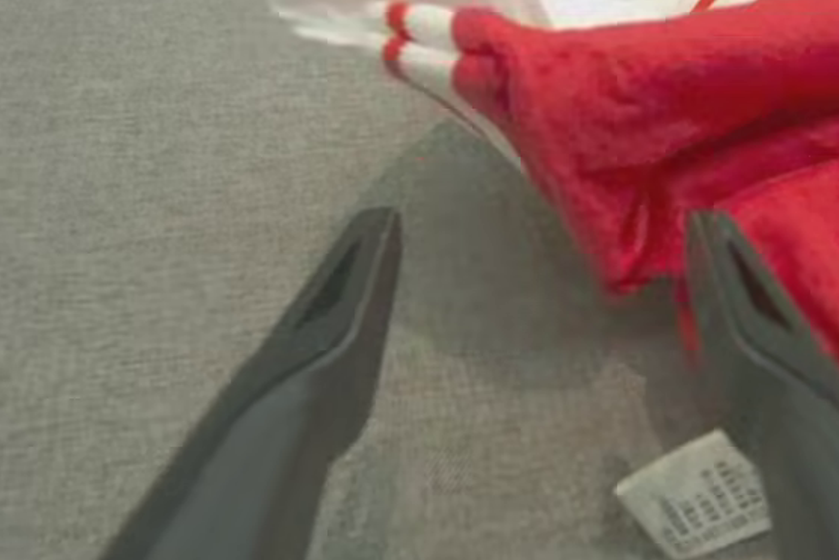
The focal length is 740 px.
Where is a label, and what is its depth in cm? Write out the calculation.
Pixel: (691, 494)
Endpoints: (671, 453), (719, 549)
Size in pixels = √((719 - 671)² + (549 - 453)²) = 107 px
Actual size ≈ 2.0 cm
Distance = focal length · actual size / size in pixels = 740 · 2.0 / 107 = 13.8 cm
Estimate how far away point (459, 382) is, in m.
0.154
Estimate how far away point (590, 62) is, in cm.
12.0
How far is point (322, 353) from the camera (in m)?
0.082
